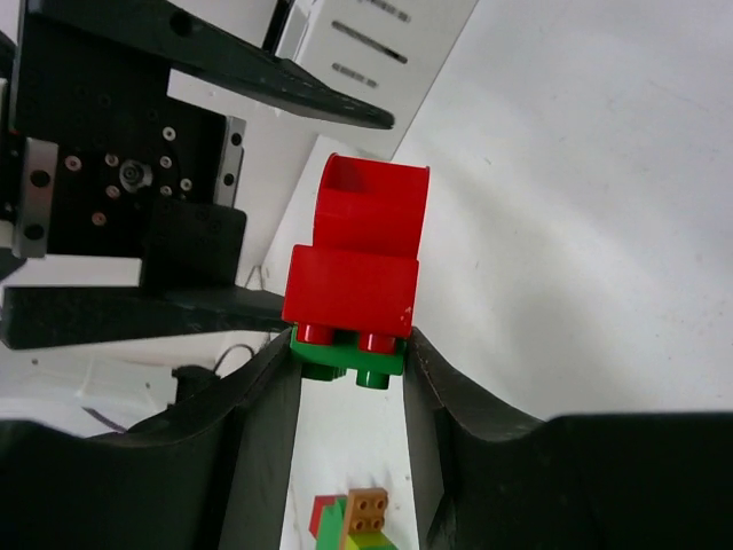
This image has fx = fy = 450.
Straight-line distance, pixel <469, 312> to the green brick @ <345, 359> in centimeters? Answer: About 22.7 cm
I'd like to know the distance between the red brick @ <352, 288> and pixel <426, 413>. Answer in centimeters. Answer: About 3.9 cm
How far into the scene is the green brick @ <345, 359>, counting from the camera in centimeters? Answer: About 11.9 cm
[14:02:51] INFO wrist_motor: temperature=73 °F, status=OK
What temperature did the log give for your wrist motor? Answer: The log gave a wrist motor temperature of 73 °F.
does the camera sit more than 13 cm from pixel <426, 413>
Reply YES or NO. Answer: NO
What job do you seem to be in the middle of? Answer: I seem to be handling toy bricks, perhaps passing some to another gripper.
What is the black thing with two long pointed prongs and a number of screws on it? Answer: It looks like another robot gripper with its jaws open.
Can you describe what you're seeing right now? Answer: My dark gripper fingers are holding a stack of red and green toy bricks above a white surface, with another black gripper nearby and more colourful bricks at the bottom of the view.
